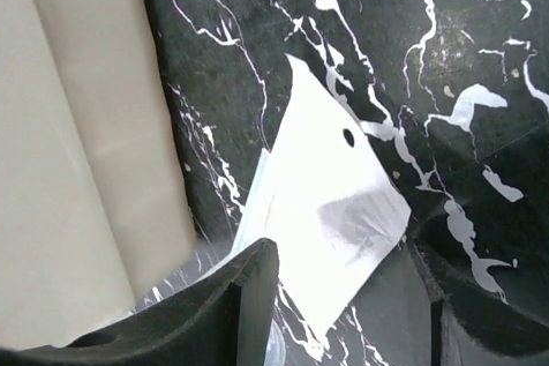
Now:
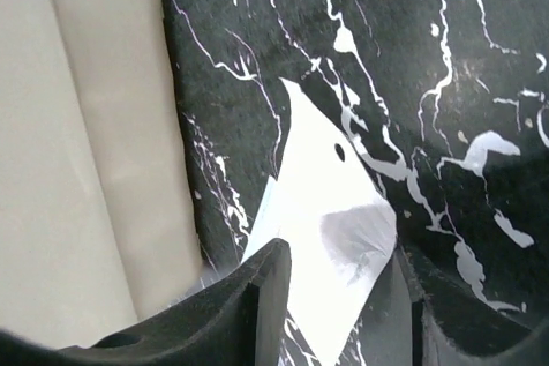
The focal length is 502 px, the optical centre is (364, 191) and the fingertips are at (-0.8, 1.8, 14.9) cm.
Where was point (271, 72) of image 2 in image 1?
[254, 35]
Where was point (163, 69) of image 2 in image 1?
[144, 39]
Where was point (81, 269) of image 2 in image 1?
[74, 247]
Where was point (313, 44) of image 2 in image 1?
[294, 3]
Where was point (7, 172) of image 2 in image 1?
out of view
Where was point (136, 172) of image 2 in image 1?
[123, 146]
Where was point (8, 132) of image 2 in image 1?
out of view
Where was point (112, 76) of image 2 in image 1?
[92, 50]
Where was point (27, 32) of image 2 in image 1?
out of view
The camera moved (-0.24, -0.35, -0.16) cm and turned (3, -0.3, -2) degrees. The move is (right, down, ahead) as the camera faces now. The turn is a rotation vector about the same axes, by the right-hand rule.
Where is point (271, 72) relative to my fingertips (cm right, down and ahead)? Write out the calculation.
Same point in image 1: (254, 35)
Lens distortion: small
Corrected for the turn = (254, 35) rotated by (-3, 0.3, 2) degrees = (263, 60)
Shift in y = 60 - 72 = -12 px
Pixels from centre = 60 - 191 = -131 px
Depth = (focal length * move down - pixels from centre * move ahead) / shift = (502 * (-0.35) - (-131) * (-0.16)) / (-12) = (-175.7 - 20.96) / (-12) = -196.66 / (-12) = 16.4 cm
Right of the camera = (x - centre x) * depth / focal length = (271 - 364) * 16.4 / 502 = -3.0 cm
Down from the camera = (y - centre y) * depth / focal length = (72 - 191) * 16.4 / 502 = -3.9 cm
From the fingertips = (right, down, depth) - fingertips = (-3.0, -3.9, 16.4) - (-0.8, 1.8, 14.9) = (-2.2, -5.7, 1.5) cm
If I closed now, would that point be between the fingertips? no
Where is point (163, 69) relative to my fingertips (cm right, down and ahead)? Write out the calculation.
Same point in image 1: (144, 39)
Lens distortion: small
Corrected for the turn = (144, 39) rotated by (-3, 0.3, 2) degrees = (155, 60)
Shift in y = 60 - 69 = -9 px, too small to triangulate
Estimated depth ~ 19.9 cm
Right of the camera = (x - centre x) * depth / focal length = (163 - 364) * 19.9 / 502 = -8.0 cm
Down from the camera = (y - centre y) * depth / focal length = (69 - 191) * 19.9 / 502 = -4.8 cm
From the fingertips = (right, down, depth) - fingertips = (-8.0, -4.8, 19.9) - (-0.8, 1.8, 14.9) = (-7.2, -6.6, 5.0) cm
If I closed now, would that point be between the fingertips? no
